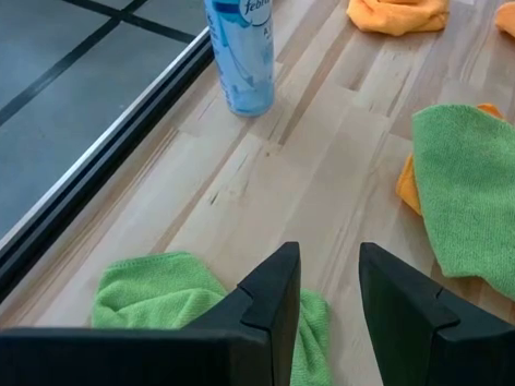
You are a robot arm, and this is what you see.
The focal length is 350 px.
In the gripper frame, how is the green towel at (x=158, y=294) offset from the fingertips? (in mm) left 127, down 115 and forward 145
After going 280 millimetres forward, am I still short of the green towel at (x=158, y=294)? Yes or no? no
